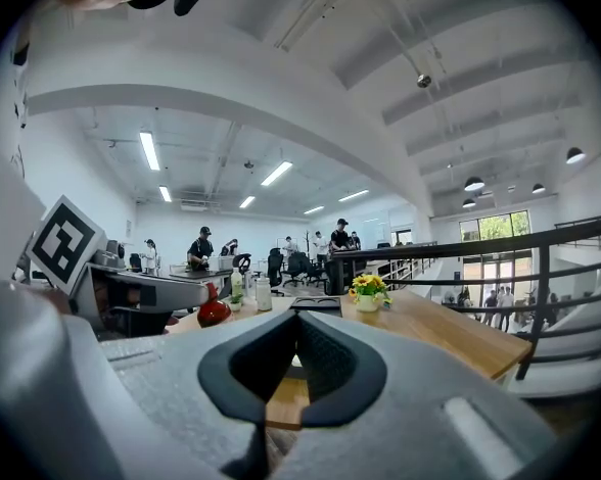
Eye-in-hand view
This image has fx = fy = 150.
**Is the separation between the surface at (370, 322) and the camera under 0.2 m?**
no

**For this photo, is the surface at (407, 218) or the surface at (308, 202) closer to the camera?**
I'd say the surface at (407, 218).

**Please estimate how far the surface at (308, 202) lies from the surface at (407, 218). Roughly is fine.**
My estimate is 3.8 m.

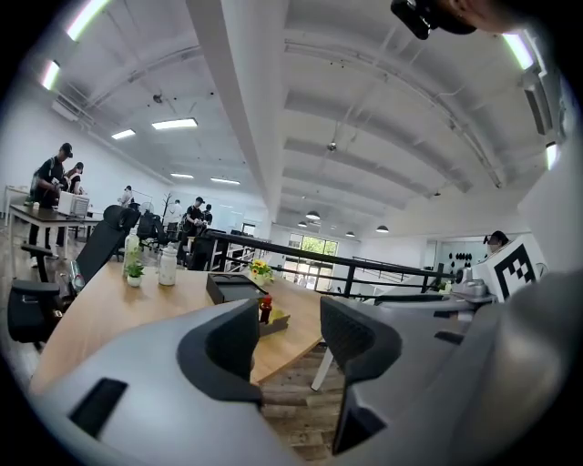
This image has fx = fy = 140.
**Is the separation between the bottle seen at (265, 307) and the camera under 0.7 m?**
yes

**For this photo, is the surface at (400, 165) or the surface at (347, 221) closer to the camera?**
I'd say the surface at (400, 165).

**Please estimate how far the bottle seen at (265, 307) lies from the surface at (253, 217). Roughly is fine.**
My estimate is 5.5 m.

